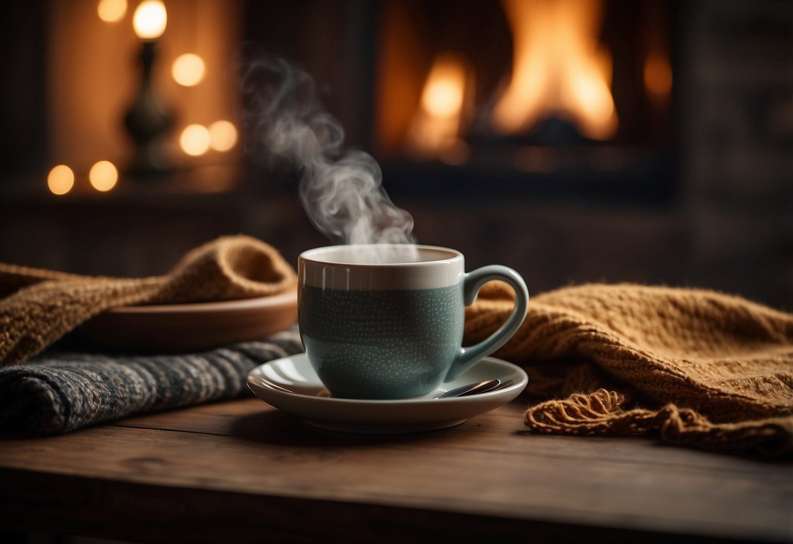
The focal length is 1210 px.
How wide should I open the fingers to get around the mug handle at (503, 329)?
Around 33 mm
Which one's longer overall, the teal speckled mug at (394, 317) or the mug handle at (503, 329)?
The teal speckled mug
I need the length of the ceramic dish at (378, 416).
Around 132 mm
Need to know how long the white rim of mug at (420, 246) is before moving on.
Around 89 mm
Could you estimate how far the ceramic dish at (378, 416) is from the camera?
Around 598 mm
